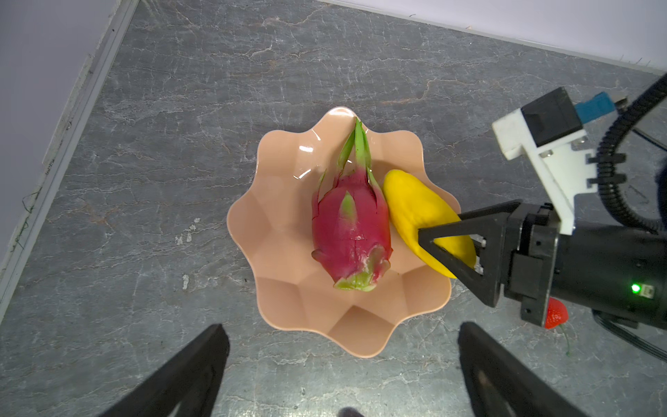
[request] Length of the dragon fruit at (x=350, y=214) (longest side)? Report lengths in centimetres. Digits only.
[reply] 17.8
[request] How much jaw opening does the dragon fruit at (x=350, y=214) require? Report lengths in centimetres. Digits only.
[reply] 8.2
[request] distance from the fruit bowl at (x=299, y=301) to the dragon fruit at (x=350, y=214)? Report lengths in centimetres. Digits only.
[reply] 10.0
